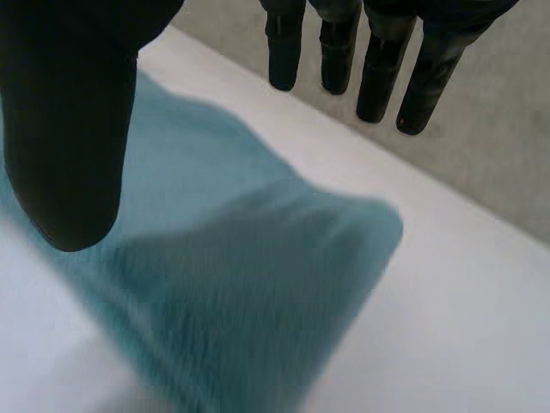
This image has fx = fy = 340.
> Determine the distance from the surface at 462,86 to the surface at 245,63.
My estimate is 43.0cm.
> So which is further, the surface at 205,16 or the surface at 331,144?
That would be the surface at 205,16.
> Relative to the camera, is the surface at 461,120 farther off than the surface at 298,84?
no
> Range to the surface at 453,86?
Roughly 54.8cm from the viewpoint.
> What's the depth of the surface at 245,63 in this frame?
73.5cm.
